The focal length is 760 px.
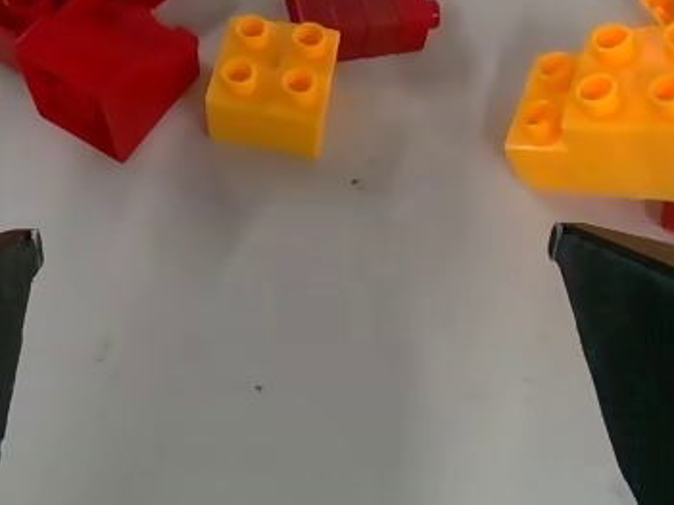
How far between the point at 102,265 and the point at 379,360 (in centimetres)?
6.8

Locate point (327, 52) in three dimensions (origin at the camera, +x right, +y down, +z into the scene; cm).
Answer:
(-0.2, -4.9, 18.2)

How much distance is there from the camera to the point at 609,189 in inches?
7.14

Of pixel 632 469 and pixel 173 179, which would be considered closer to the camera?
pixel 632 469

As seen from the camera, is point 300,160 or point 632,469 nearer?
point 632,469

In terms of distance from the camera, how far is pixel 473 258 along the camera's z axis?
0.184 metres

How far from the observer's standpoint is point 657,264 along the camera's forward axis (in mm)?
84

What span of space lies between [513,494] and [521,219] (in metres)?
0.064

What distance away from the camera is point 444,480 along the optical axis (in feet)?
0.532

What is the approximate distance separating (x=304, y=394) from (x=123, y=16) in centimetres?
10.2

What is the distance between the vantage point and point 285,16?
0.212m

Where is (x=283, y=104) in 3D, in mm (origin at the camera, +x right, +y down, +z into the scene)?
(-13, -35, 177)

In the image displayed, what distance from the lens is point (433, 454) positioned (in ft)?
0.539

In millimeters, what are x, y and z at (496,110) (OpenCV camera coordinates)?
(42, -38, 203)

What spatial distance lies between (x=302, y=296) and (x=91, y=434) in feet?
0.181

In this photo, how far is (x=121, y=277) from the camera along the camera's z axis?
175 mm

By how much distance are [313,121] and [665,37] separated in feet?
0.256

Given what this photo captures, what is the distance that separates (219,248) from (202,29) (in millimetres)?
68

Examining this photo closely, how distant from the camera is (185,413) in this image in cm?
16.4

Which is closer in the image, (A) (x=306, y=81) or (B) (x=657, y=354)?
(B) (x=657, y=354)

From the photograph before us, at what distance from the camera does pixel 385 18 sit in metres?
0.197
